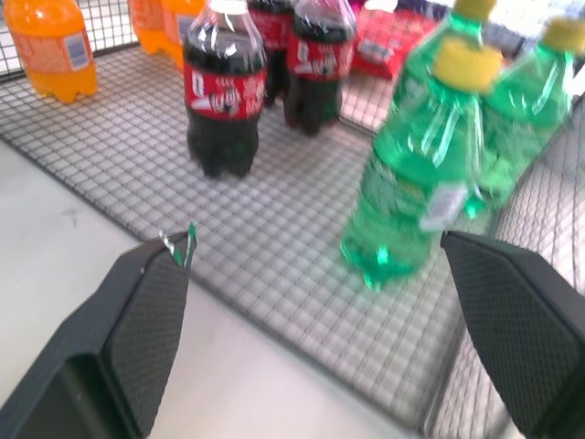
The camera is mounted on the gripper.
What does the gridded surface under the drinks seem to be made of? metal wire mesh
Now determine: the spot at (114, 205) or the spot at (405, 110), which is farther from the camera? the spot at (114, 205)
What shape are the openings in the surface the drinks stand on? The openings are small and four-sided, forming a grid.
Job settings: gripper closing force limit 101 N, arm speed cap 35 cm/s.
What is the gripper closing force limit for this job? 101 N
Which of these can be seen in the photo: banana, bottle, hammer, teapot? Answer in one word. bottle
